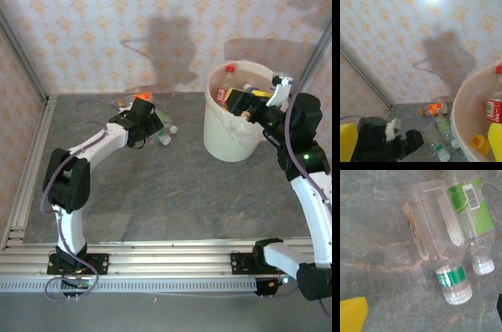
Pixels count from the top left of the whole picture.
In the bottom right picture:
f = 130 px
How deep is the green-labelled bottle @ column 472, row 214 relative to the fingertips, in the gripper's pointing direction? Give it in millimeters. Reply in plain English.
In the pointing direction, the distance still to close between the jaws and the green-labelled bottle @ column 472, row 214 is 115 millimeters.
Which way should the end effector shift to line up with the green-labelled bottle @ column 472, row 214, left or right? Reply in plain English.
Measured against the claw, the green-labelled bottle @ column 472, row 214 lies right.
